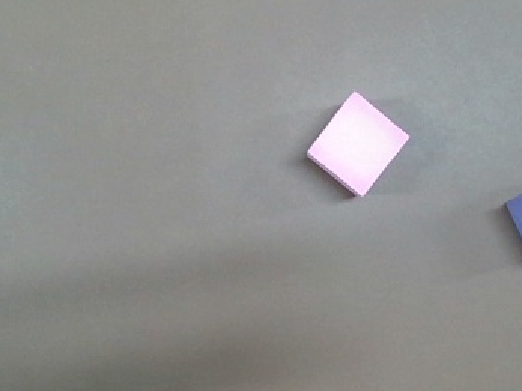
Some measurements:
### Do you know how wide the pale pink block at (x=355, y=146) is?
5.7 cm

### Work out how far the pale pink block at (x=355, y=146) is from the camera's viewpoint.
47.2 cm

